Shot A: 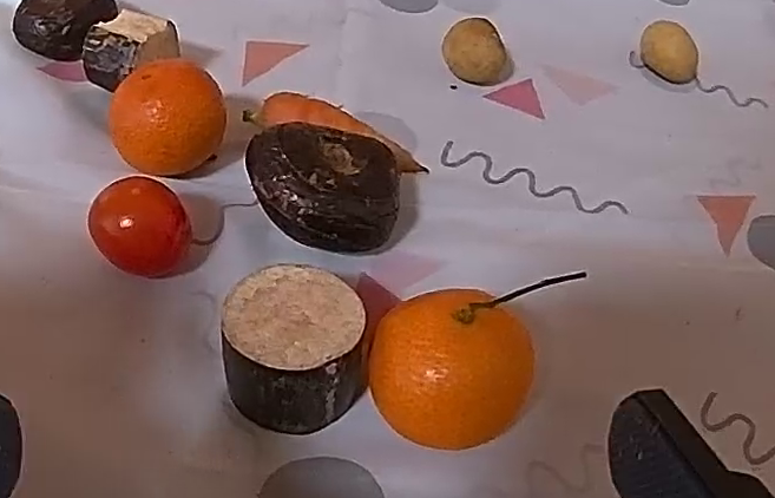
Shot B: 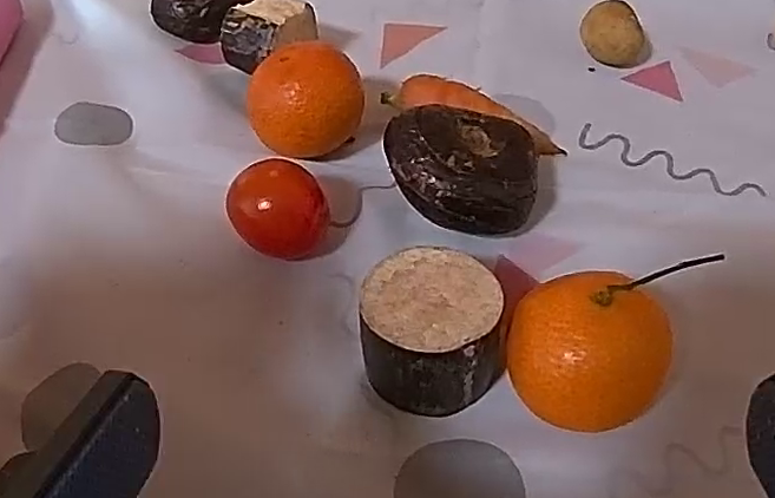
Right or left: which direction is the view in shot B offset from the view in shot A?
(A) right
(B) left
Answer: B
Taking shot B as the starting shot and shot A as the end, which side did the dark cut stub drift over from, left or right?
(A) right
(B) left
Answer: A
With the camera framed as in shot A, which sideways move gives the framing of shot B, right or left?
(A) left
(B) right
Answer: A
